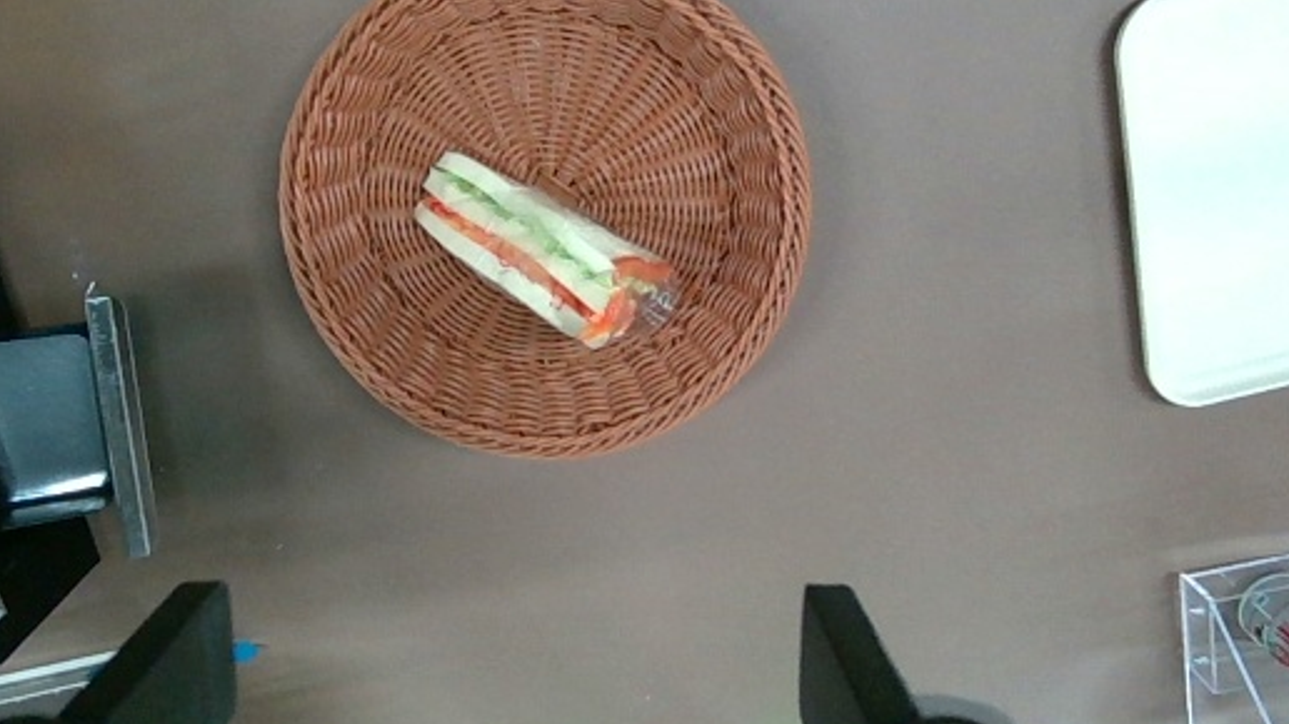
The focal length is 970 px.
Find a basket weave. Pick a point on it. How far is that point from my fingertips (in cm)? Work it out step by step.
Where the fingertips would meet: at (524, 600), depth ≈ 16.3 cm
Basket weave: at (570, 63), depth ≈ 55.1 cm
Forward = object depth − fingertip depth = 55.1 − 16.3 = 38.8 cm
Right of the fingertips ≈ -0.2 cm
Down from the fingertips ≈ -18.1 cm
Total distance = √(forward² + right² + down²) = √(38.8² + (-0.2)² + (-18.1)²) = 42.8 cm
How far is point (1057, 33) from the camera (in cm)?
56.4
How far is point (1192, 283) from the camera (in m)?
0.604
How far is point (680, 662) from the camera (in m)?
0.685
